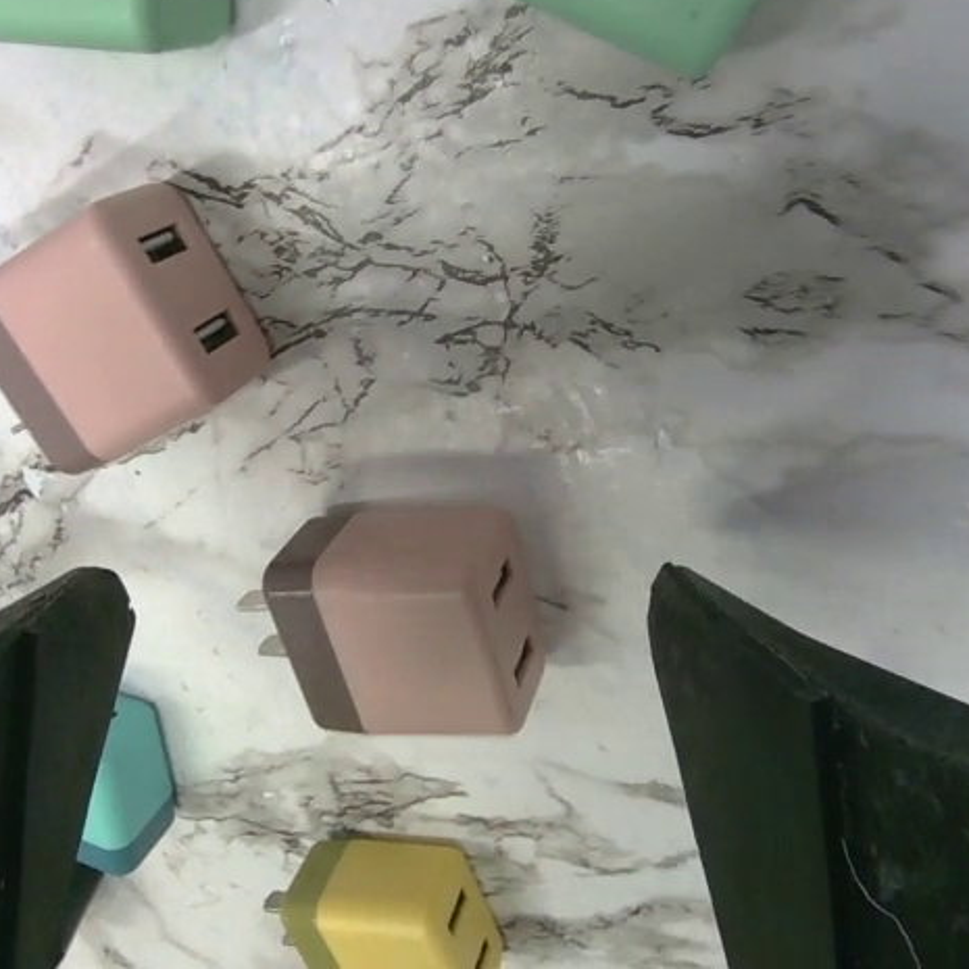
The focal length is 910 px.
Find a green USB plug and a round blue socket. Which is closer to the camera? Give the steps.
Green USB plug: at (51, 11), depth ~ 13.4 cm
Round blue socket: at (132, 811), depth ~ 24.5 cm
Compare the depths: 13.4 < 24.5
Closer to the camera: green USB plug
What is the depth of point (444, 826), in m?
0.227
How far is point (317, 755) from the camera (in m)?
0.234
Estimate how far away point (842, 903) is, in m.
0.081
